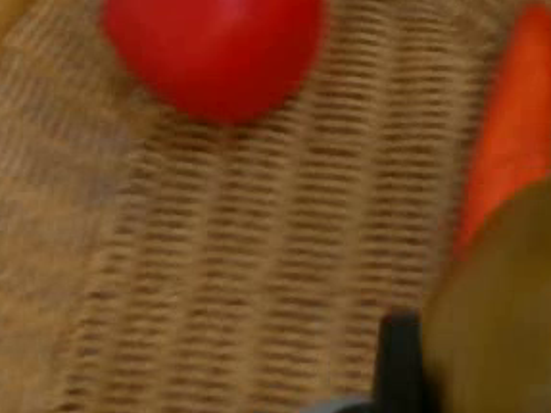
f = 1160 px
### Depth reading at the basket @ (37, 342)?
Looks like 42 cm.

### Depth reading at pixel (262, 139)?
Looks like 44 cm.

### Depth reading at pixel (158, 22)?
Looks like 39 cm.

### Depth reading at pixel (494, 371)?
Looks like 15 cm.

### Depth reading at pixel (160, 29)?
Looks like 39 cm.

### Depth reading at pixel (43, 256)?
Looks like 43 cm.

### Need depth of pixel (225, 373) from the camera.
40 cm, roughly.

